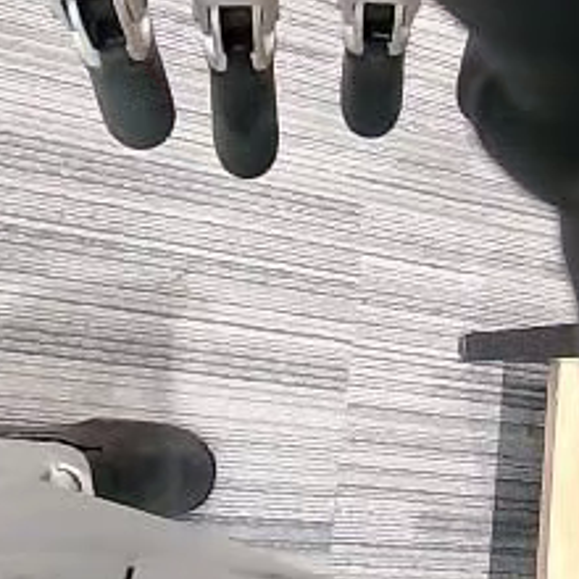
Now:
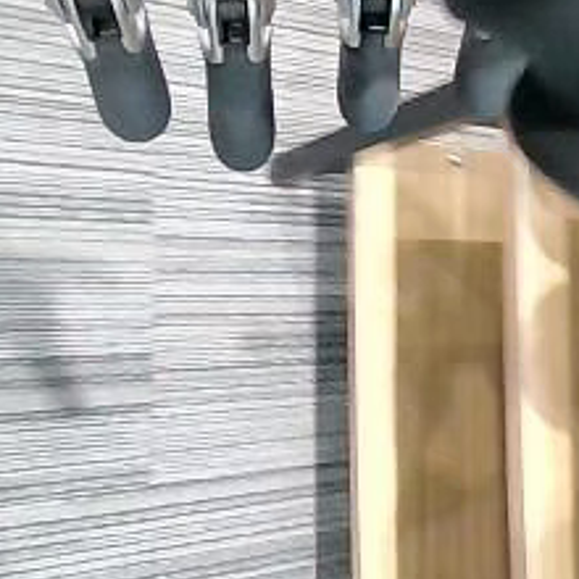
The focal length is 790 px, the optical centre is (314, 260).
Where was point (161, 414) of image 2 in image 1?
out of view
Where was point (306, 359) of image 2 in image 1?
[481, 546]
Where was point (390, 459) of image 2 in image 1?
out of view
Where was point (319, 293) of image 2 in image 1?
[499, 476]
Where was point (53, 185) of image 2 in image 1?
[261, 349]
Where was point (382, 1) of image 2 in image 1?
on the gripper
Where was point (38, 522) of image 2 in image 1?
out of view
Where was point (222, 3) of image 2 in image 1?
on the gripper
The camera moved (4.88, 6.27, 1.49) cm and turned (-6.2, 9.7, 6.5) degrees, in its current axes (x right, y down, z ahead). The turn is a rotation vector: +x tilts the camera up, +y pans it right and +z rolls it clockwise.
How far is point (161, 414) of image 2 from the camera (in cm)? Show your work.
Match in image 1: out of view, so can't triangulate
Depth ≈ 56.9 cm
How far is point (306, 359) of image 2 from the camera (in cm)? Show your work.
Match in image 1: (481, 546)
Lens distortion: small
Corrected for the turn = (481, 546) rotated by (6.2, -9.7, -6.5) degrees = (367, 435)
Shift in y = 435 − 359 = 76 px
Pixels from centre = 435 − 260 = 175 px
Depth = (focal length × move down − pixels from centre × move ahead) / shift = (790 × 6.27 − 175 × 1.49) / 76 = (4953.3 − 260.75) / 76 = 4692.55 / 76 = 61.7 cm
